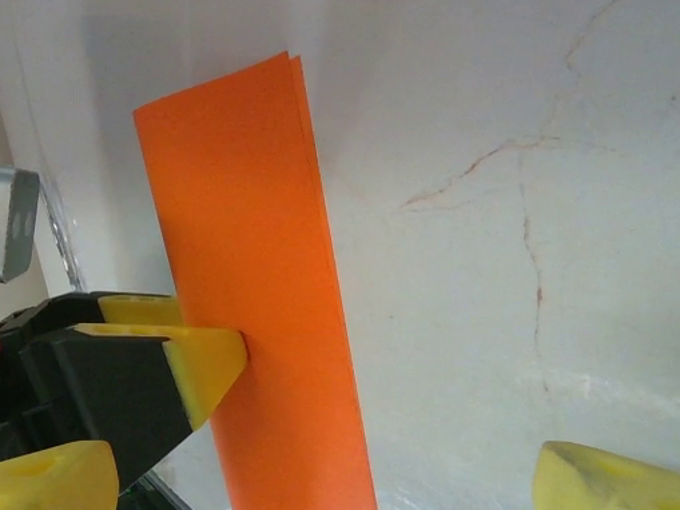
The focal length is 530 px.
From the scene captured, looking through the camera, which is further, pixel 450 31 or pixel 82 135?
pixel 82 135

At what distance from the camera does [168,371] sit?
0.587 feet

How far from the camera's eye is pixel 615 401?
0.11m

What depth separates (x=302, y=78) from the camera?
171mm

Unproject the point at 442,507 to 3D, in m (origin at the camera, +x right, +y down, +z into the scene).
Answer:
(0.033, 0.080, 0.164)

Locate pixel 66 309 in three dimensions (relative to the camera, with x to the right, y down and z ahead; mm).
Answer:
(-127, 25, 236)

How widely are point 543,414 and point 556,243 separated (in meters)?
0.04

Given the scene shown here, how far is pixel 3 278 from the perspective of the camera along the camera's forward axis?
0.19 meters

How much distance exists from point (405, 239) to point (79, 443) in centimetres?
9.9

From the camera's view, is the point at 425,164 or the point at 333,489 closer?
the point at 425,164

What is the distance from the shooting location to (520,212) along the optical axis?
0.12 meters

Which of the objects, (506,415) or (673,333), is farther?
(506,415)

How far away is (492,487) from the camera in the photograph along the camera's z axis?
146mm

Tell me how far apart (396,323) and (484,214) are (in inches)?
1.90

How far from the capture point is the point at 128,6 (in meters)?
0.26

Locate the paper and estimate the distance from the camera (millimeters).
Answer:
[261,294], 207 millimeters

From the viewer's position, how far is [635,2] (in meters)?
0.10
